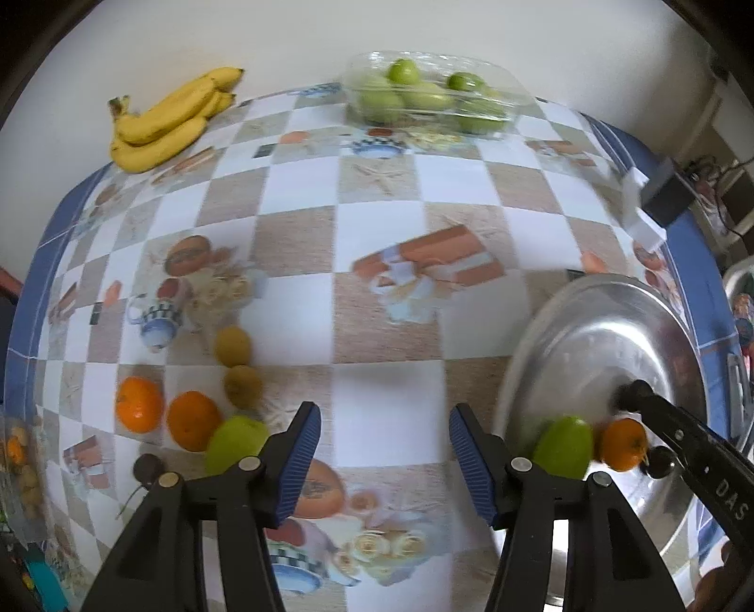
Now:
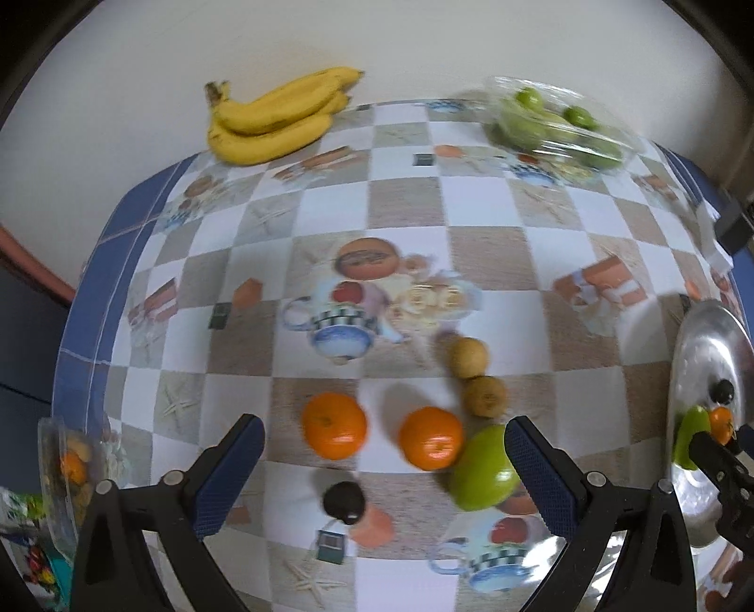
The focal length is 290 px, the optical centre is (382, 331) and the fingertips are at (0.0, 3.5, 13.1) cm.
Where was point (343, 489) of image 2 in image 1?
[146, 460]
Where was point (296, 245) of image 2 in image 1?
[146, 248]
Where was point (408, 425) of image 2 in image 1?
[173, 407]
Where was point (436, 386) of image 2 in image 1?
[211, 373]
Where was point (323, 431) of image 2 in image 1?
[124, 407]
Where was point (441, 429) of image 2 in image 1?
[191, 411]
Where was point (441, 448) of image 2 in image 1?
[188, 429]
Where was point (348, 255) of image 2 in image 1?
[175, 254]
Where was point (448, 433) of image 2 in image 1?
[195, 416]
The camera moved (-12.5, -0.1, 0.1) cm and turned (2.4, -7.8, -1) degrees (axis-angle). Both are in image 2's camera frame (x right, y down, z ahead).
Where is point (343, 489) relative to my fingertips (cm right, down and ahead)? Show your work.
In image 1: (146, 460)
Lens distortion: too large to triangulate
Depth ≈ 15.3 cm
Right of the camera ≈ -2.3 cm
Down from the camera ≈ 9.4 cm
Offset = (right, down, depth) - fingertips = (-2.3, 9.4, 15.3) - (0.0, 3.5, 13.1) = (-2.3, 5.9, 2.2) cm
Would closing now pinch that exact spot? no
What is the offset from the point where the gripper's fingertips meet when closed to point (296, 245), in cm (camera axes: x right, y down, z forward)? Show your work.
In image 1: (146, 248)
Lens distortion: too large to triangulate
Depth ≈ 23.7 cm
Right of the camera ≈ -7.5 cm
Down from the camera ≈ -7.5 cm
Offset = (right, down, depth) - fingertips = (-7.5, -7.5, 23.7) - (0.0, 3.5, 13.1) = (-7.5, -11.0, 10.6) cm
Would closing now pinch that exact spot? no
